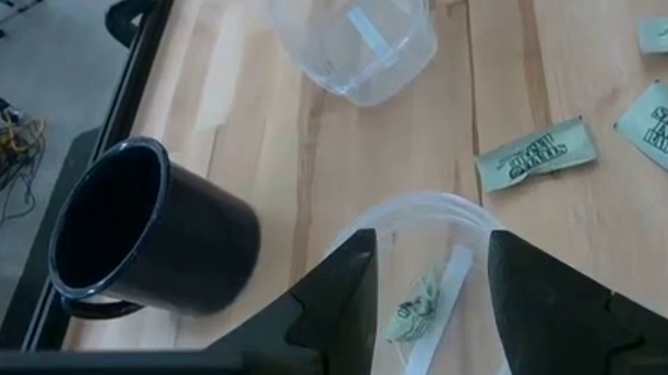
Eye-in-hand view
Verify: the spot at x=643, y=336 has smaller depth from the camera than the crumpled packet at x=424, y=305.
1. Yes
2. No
1
